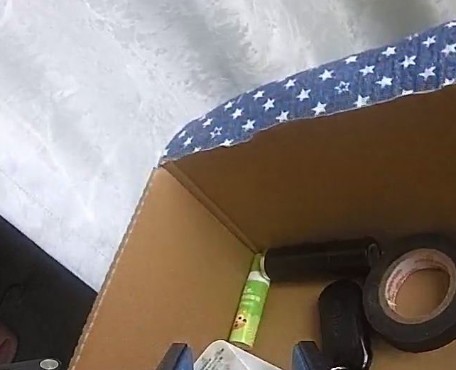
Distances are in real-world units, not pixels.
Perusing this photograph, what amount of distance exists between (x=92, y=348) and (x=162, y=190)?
0.100 meters

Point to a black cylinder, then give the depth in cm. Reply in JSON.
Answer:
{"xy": [319, 261], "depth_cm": 31.3}

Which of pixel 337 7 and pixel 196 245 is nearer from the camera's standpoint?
pixel 196 245

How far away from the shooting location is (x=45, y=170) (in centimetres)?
43.2

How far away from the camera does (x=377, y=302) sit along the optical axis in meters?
0.272

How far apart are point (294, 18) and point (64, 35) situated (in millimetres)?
326

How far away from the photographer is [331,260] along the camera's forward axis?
30.8 cm

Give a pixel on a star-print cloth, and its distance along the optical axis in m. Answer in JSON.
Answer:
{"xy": [361, 79], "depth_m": 0.421}

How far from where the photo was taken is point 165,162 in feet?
1.014

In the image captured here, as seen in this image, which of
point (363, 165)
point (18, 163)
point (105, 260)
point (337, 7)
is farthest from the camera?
point (337, 7)

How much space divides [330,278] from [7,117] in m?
0.285

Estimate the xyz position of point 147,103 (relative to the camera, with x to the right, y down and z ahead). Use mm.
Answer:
(-82, -84, 539)

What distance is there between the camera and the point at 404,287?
0.276m

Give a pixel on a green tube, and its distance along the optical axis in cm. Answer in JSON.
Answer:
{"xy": [249, 306], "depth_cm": 32.9}

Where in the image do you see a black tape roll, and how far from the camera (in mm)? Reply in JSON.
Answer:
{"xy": [426, 292], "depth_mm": 265}

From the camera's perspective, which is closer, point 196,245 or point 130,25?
point 196,245

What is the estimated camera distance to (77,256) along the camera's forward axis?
442mm

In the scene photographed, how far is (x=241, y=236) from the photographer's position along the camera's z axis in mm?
347

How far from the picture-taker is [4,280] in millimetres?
1740

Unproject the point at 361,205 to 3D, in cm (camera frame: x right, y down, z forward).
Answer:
(7.2, 1.0, 28.3)

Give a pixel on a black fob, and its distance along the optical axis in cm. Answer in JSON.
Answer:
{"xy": [343, 320], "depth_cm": 28.1}

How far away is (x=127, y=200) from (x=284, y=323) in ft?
0.776
